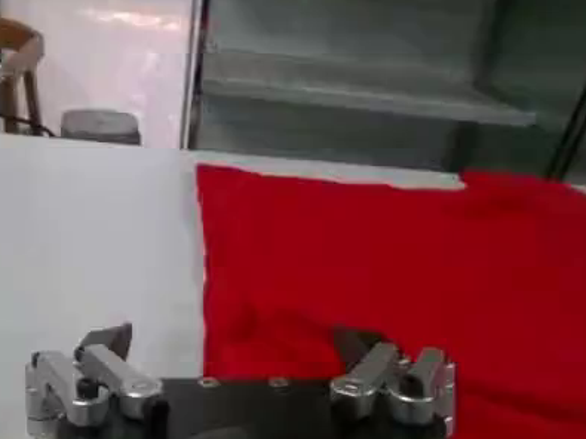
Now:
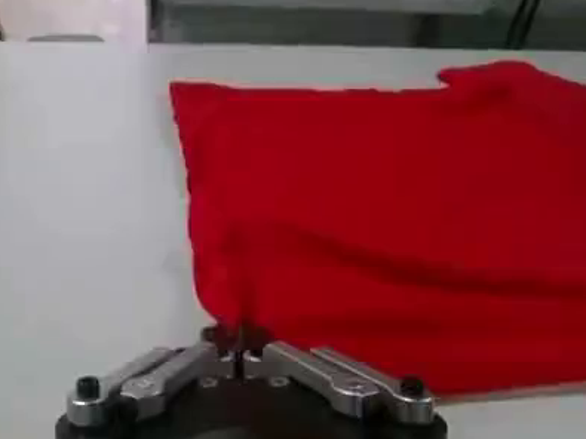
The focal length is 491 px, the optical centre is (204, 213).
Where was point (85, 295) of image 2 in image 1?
out of view
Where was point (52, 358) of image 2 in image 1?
out of view
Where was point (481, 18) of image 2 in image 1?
[525, 131]
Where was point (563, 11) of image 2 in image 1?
out of view
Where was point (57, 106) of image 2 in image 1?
[102, 231]
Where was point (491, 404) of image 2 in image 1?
out of view
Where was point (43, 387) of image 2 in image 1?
out of view
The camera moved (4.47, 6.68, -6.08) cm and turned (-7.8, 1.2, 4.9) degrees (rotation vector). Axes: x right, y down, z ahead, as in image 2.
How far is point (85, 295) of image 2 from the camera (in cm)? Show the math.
Match in image 1: out of view, so can't triangulate
Depth by eye: about 24.9 cm
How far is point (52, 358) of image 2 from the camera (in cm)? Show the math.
Match in image 1: out of view, so can't triangulate
Depth by eye: about 21.7 cm
